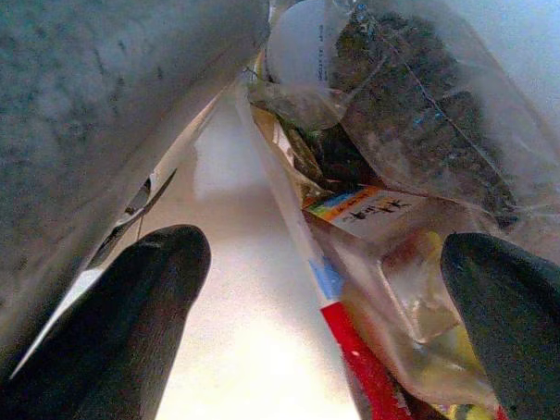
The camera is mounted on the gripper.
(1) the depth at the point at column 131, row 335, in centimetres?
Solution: roughly 6.2 centimetres
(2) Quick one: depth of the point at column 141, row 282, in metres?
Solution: roughly 0.068 metres
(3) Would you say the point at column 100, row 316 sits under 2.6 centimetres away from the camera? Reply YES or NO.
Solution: NO
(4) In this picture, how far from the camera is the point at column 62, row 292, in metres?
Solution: roughly 0.064 metres
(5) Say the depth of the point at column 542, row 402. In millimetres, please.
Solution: roughly 66 millimetres
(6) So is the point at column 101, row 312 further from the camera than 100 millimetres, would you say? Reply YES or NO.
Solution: NO
